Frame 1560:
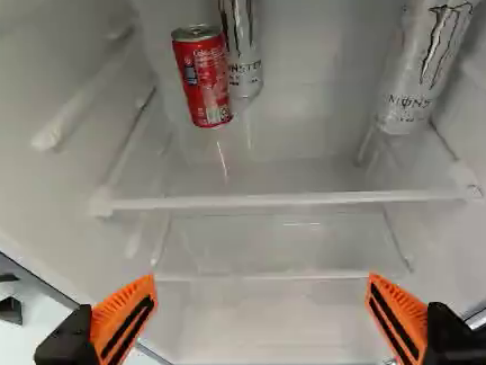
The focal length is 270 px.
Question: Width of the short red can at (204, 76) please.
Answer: 55 millimetres

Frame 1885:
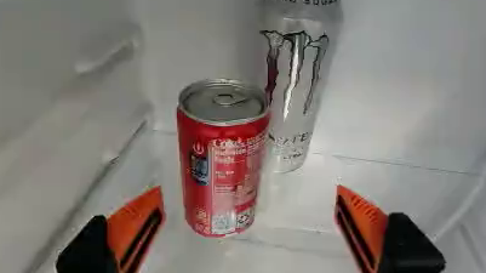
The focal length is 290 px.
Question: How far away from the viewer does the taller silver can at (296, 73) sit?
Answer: 204 millimetres

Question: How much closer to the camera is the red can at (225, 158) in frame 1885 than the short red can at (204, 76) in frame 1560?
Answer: 135 millimetres

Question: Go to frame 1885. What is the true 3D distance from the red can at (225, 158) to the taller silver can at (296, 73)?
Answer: 85 millimetres

